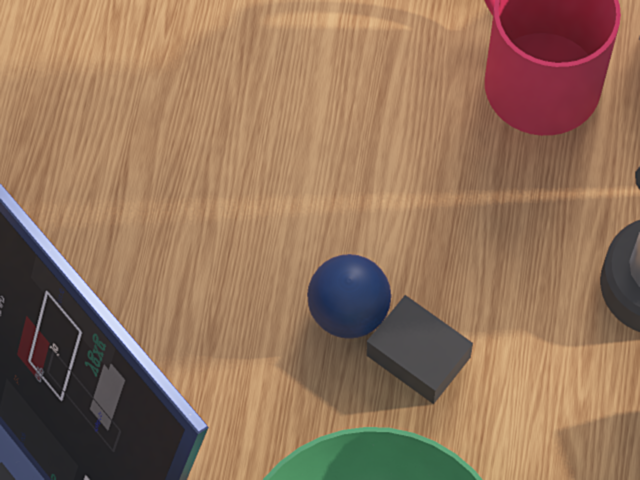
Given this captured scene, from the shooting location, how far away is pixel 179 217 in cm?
127.4

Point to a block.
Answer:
(419, 349)

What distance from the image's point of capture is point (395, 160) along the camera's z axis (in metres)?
1.288

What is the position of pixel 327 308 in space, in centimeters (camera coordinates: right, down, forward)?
(0.5, 4.5, 119.4)

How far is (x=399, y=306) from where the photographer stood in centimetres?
121.3

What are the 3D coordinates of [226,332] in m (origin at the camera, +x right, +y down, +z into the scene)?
(-0.064, 0.063, 1.238)

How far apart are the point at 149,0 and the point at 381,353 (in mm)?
335

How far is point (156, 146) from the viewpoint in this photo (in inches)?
51.03

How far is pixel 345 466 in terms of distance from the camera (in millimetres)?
1168

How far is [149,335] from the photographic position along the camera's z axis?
48.76 inches

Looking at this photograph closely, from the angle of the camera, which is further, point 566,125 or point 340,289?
point 566,125

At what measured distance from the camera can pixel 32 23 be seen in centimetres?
133.9

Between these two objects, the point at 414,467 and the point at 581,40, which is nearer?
the point at 414,467

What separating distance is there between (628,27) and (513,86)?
0.437 ft

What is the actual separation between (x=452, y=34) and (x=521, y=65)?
0.124 meters

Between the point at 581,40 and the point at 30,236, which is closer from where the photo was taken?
the point at 30,236

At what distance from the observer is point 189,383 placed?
122.4 centimetres

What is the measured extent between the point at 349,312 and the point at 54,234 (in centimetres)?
22.7
